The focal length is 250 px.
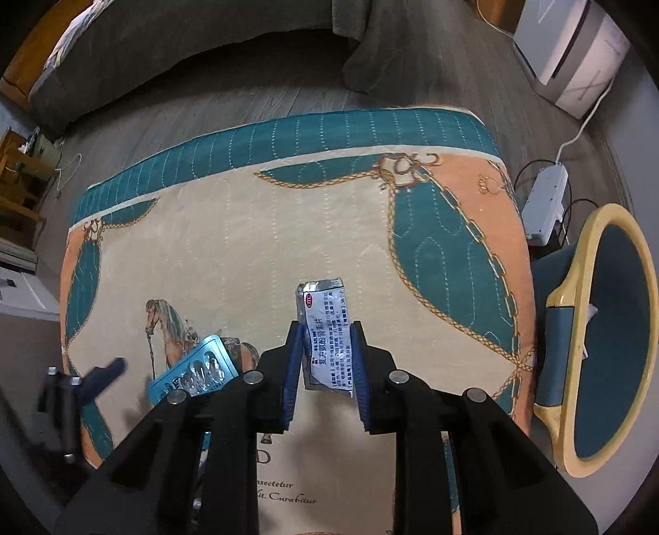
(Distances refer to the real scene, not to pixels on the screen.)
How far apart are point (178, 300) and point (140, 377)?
8.9 centimetres

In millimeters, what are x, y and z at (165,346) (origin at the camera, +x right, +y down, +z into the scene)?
(-133, 64, 172)

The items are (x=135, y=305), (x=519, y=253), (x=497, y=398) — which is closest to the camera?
(x=497, y=398)

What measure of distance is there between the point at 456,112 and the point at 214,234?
235 mm

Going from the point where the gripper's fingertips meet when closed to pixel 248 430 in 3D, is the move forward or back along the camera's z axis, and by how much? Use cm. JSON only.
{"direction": "back", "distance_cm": 7.4}

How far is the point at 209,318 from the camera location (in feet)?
0.563

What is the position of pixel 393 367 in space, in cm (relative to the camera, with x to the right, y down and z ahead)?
(2.4, 3.5, 8.4)

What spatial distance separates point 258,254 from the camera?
0.175 m

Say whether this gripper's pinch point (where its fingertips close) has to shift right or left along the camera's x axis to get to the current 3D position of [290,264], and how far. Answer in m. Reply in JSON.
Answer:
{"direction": "left", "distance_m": 0.025}

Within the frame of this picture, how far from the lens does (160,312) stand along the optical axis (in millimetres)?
178

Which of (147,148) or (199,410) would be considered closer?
(199,410)

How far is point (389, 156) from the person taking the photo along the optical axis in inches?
6.59

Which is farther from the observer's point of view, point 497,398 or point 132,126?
point 132,126

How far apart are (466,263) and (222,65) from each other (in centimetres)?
89.6

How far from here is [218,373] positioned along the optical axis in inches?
6.00

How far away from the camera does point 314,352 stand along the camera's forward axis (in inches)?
4.45

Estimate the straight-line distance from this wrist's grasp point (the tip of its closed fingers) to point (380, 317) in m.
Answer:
0.043

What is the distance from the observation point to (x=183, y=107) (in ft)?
1.799

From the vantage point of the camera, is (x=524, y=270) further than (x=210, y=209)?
No

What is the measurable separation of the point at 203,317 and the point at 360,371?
0.136 metres

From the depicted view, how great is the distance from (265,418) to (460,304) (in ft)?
0.439

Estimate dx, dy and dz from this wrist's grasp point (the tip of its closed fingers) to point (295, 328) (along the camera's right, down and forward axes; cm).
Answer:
(-1.5, -1.0, -1.7)

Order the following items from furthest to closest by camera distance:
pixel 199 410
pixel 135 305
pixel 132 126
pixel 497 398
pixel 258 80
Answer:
pixel 132 126 > pixel 258 80 > pixel 135 305 > pixel 497 398 > pixel 199 410

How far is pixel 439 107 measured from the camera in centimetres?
17.9

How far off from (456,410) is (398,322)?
0.089 m

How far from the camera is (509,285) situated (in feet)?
0.465

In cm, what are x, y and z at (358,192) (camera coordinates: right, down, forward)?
(2.2, -5.4, 17.0)
